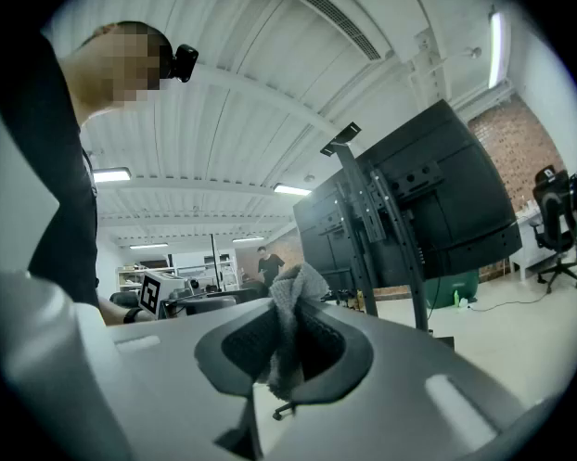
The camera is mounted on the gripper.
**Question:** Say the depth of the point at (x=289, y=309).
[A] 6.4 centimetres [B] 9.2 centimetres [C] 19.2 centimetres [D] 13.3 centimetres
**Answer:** [B]

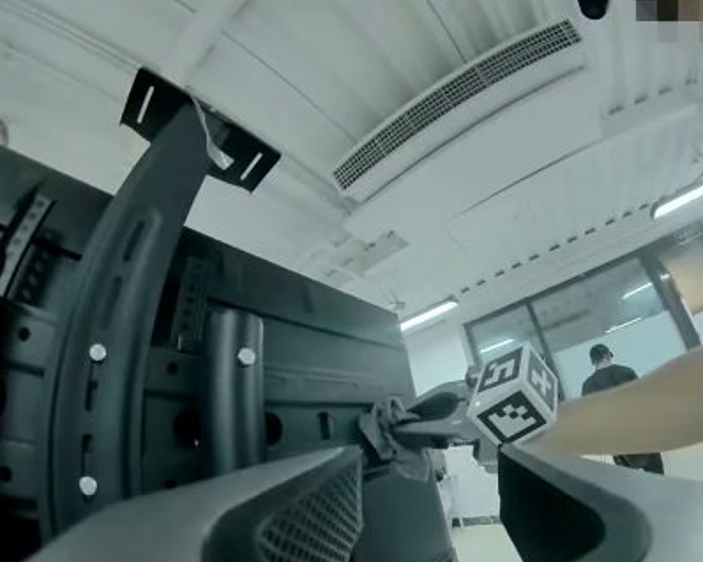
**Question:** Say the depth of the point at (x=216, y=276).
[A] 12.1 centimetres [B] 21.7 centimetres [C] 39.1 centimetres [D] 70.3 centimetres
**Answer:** [C]

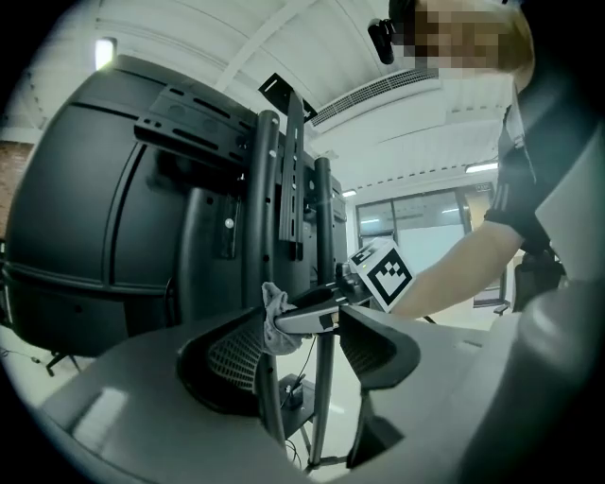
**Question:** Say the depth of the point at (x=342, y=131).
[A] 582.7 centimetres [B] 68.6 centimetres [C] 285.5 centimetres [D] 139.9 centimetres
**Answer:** [D]

